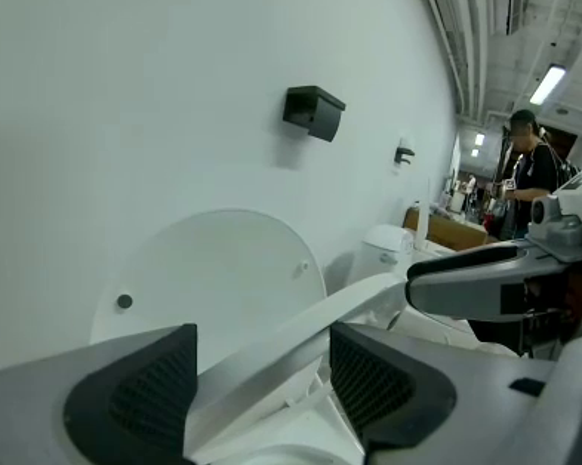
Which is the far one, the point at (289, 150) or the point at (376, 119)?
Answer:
The point at (376, 119)
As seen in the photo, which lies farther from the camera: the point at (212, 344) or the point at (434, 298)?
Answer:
The point at (212, 344)
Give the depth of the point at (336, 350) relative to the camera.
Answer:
Approximately 88 millimeters
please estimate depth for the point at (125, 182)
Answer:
Approximately 358 millimeters
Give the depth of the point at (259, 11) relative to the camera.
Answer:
Approximately 409 millimeters
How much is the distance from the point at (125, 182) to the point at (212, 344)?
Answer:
Approximately 341 millimeters
